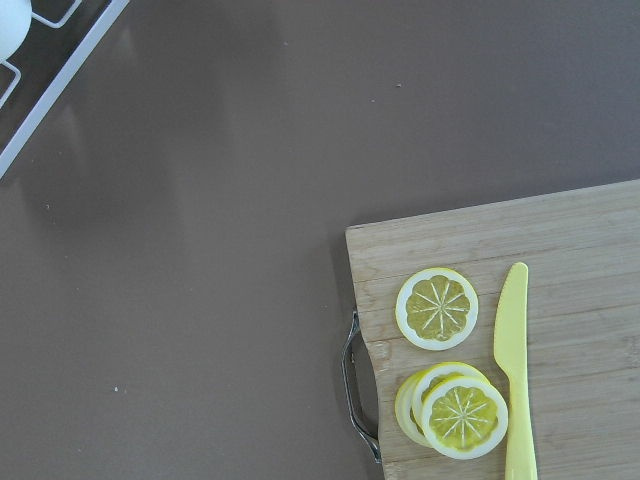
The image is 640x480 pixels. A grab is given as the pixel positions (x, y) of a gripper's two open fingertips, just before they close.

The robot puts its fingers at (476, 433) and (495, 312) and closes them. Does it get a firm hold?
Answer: No

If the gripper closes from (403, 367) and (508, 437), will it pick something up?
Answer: Yes

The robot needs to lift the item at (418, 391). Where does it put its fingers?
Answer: [[442, 464], [462, 344]]

